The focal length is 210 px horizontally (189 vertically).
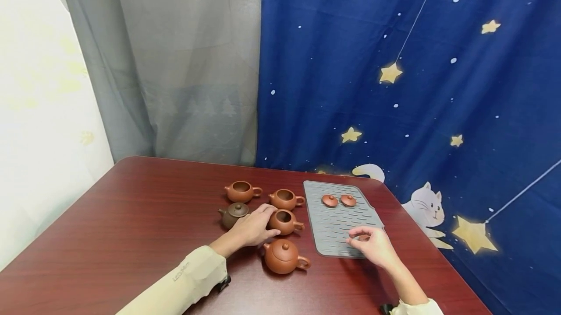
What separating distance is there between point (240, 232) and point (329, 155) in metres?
0.490

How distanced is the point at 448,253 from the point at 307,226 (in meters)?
0.414

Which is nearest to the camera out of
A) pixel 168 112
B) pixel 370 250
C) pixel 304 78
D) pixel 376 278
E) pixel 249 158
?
pixel 370 250

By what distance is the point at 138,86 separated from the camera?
2.242 feet

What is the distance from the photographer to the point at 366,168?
857 mm

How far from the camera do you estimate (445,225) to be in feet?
1.989

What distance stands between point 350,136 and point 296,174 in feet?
0.847

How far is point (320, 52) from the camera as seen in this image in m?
0.572

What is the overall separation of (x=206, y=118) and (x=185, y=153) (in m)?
0.182

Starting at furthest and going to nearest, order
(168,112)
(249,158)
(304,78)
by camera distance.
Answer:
(249,158) > (168,112) > (304,78)

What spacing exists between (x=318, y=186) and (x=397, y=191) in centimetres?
32.6

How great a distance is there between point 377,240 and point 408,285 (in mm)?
95

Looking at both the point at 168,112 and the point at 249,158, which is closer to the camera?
the point at 168,112

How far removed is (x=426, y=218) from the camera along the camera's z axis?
0.673 metres

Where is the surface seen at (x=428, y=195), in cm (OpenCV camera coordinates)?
(47.3, 14.1, 68.3)

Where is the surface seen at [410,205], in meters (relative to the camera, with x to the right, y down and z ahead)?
(0.453, 0.194, 0.752)

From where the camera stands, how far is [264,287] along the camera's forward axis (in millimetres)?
434

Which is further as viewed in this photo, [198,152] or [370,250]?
[198,152]

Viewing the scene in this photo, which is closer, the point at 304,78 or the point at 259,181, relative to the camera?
the point at 304,78

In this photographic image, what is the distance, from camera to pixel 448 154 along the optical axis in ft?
2.096

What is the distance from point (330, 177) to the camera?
2.750 ft

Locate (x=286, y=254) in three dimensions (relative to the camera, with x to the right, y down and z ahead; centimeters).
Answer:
(0.1, 23.7, 45.1)

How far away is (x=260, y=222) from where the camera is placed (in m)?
0.453
